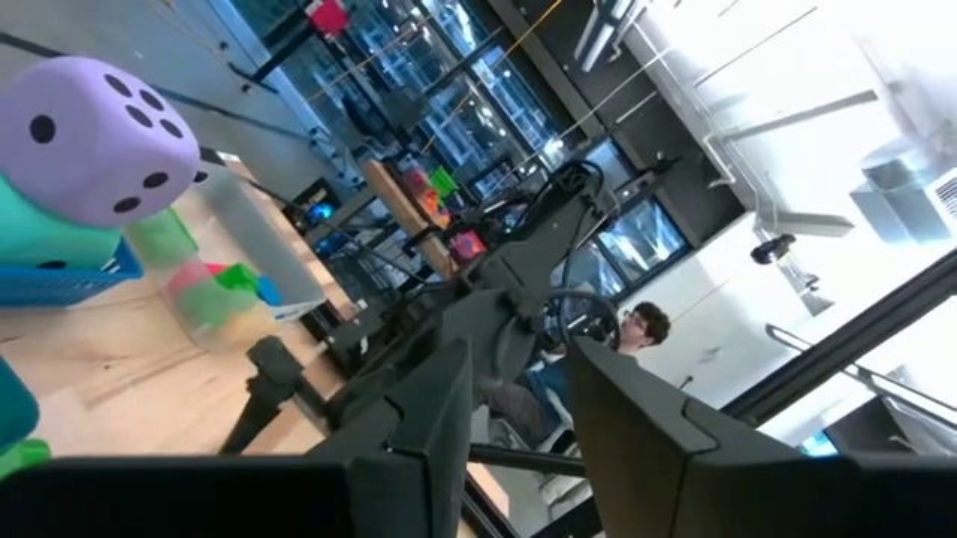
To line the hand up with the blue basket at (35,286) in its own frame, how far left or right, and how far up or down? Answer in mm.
left 301 millimeters and down 59 millimeters
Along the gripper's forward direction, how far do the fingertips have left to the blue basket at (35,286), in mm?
around 192 millimeters
